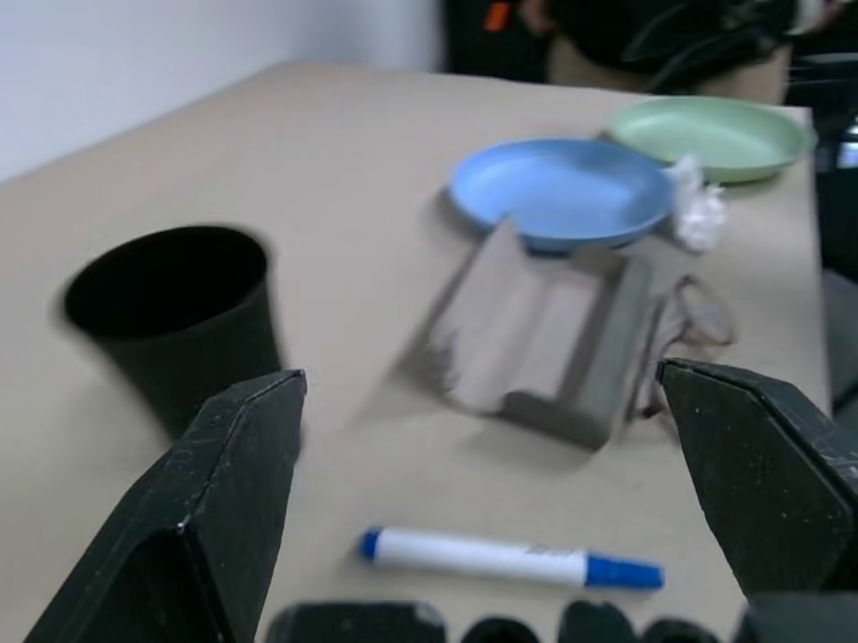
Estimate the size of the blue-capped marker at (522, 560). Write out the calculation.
Real size ≈ 12.2 cm
Endpoints: (359, 543), (662, 576)
Size in the image = √((662 − 359)² + (576 − 543)²) = 305 px
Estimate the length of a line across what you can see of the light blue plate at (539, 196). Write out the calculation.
Real size ≈ 17.5 cm
Endpoints: (452, 196), (672, 196)
Size in the image = 672 − 452 = 220 px
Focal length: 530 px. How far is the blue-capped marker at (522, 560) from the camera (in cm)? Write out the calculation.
Depth = focal length × real size / size in the image = 530 × 12.2 / 305 = 21.2 cm
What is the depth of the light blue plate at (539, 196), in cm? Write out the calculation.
Depth = focal length × real size / size in the image = 530 × 17.5 / 220 = 42.2 cm
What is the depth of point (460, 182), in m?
0.462
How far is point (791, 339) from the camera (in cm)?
30.8
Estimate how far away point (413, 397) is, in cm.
29.2
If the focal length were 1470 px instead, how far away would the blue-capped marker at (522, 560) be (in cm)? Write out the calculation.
Depth = focal length × real size / size in the image = 1470 × 12.2 / 305 = 58.8 cm
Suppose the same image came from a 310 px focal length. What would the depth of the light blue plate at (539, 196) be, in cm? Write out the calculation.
Depth = focal length × real size / size in the image = 310 × 17.5 / 220 = 24.7 cm
